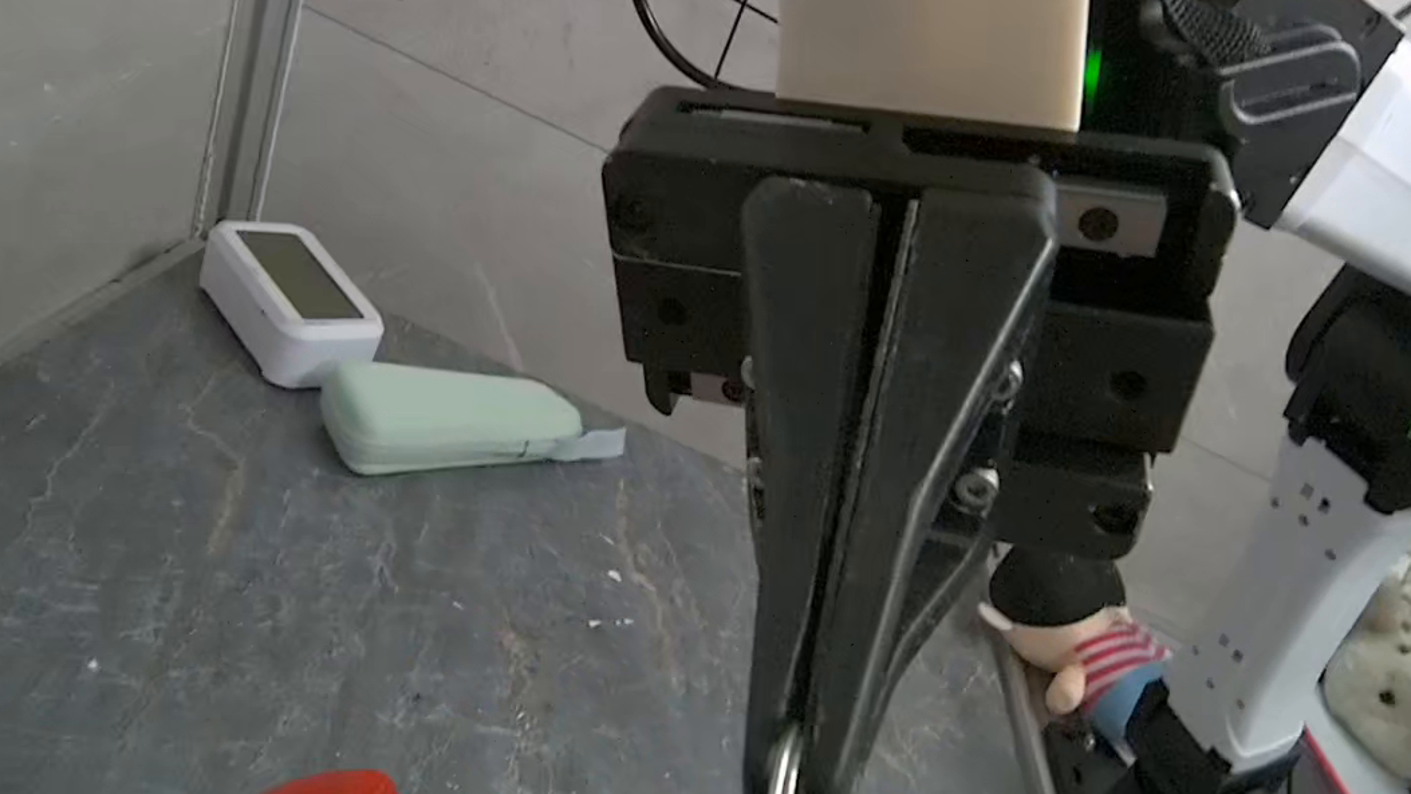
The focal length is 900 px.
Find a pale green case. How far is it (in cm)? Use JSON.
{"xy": [412, 417], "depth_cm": 59.5}
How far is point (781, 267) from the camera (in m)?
0.126
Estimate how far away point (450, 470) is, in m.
0.627
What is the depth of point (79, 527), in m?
0.469
